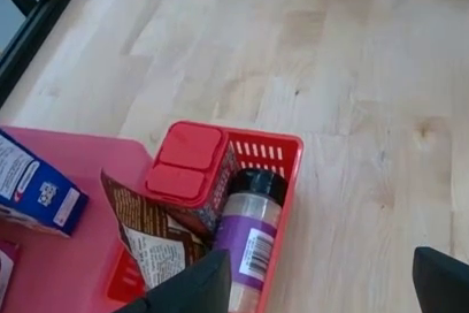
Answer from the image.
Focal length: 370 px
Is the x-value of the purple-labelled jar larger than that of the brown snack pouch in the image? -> Yes.
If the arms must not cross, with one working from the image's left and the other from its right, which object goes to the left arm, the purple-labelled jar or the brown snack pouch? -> The brown snack pouch.
